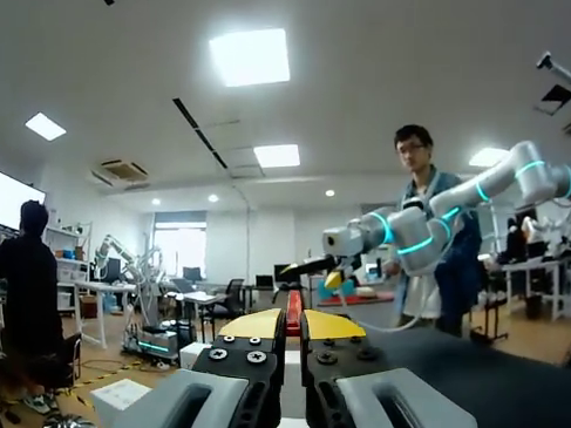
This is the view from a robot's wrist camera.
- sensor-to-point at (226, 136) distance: 293 centimetres
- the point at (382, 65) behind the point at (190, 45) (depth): 25 centimetres
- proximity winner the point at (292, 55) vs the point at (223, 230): The point at (292, 55)
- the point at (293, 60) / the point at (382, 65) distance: 79 centimetres
